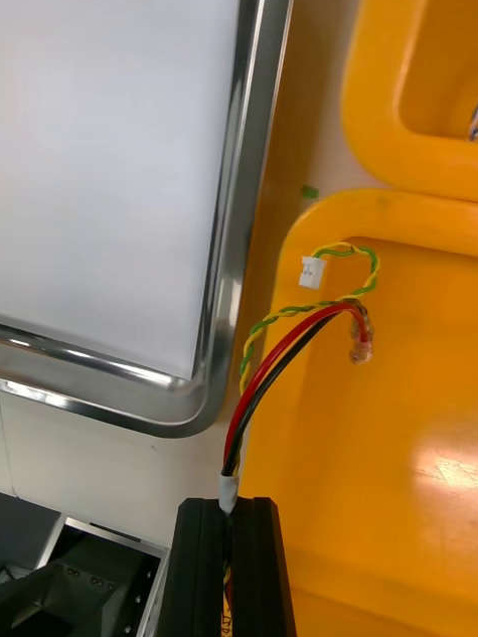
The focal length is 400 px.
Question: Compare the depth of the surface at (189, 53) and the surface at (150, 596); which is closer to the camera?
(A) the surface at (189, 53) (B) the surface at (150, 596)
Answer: A

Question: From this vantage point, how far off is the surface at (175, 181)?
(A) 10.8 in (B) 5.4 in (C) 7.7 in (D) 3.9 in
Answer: C

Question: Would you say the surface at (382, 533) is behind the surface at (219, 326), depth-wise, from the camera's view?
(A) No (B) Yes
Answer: B

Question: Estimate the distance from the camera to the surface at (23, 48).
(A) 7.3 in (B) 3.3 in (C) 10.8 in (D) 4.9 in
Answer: A

